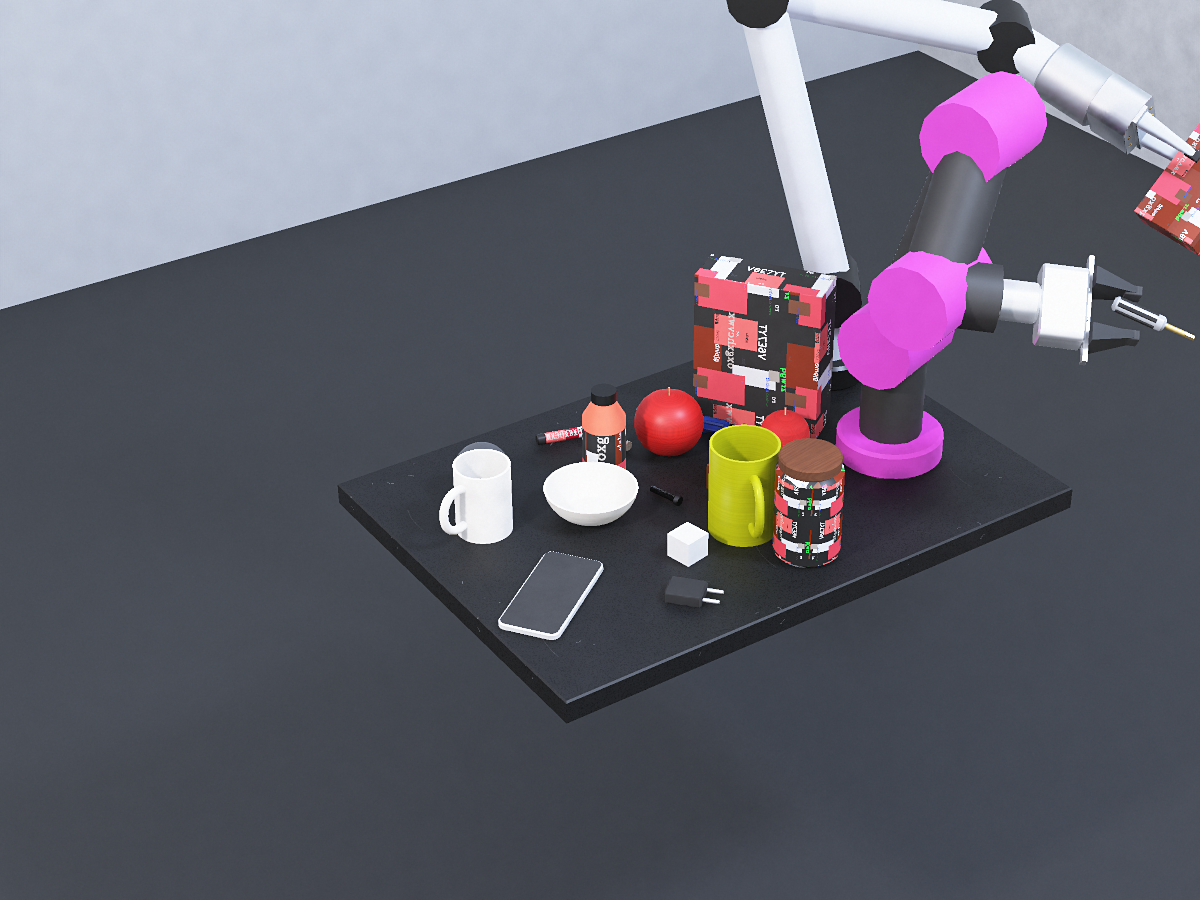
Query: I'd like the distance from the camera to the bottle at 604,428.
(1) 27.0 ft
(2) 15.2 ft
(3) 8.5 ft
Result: (3)
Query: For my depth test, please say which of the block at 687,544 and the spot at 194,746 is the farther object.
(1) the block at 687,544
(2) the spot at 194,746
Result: (2)
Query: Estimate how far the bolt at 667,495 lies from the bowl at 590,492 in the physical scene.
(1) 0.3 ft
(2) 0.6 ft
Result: (1)
